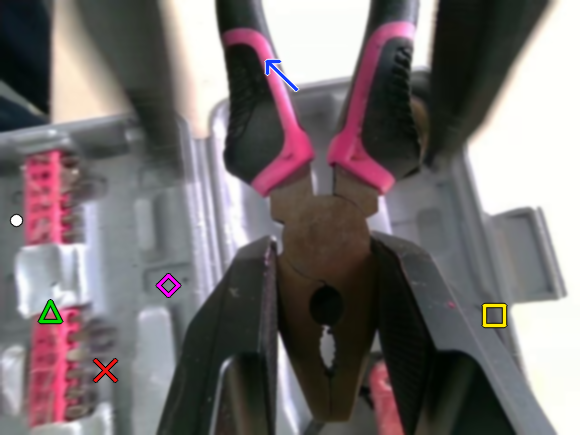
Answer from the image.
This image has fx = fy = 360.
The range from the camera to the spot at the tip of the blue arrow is 8.9 centimeters.
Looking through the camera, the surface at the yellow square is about 15.7 centimeters away.
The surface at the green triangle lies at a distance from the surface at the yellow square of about 19.8 centimeters.
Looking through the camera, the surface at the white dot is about 17.7 centimeters away.
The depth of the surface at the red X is 16.0 centimeters.
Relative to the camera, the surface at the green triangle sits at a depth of 15.7 centimeters.
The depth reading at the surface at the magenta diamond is 16.7 centimeters.
